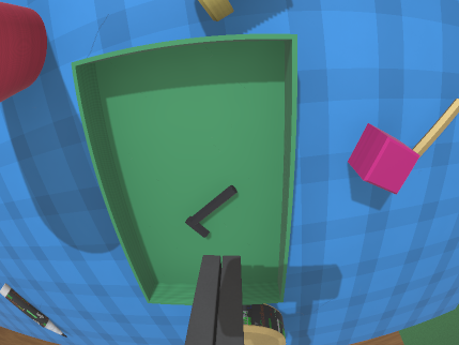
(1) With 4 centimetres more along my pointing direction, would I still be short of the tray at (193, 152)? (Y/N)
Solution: Y
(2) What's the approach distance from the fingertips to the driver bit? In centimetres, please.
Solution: 6.1 centimetres
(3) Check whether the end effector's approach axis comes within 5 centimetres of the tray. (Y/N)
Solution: Y
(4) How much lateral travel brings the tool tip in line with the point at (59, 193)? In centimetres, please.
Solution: left: 13.3 centimetres
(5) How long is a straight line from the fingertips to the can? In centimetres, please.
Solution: 11.8 centimetres
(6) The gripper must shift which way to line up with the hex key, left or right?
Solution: left
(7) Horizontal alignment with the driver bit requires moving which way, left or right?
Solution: right
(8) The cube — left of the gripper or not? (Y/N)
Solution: N
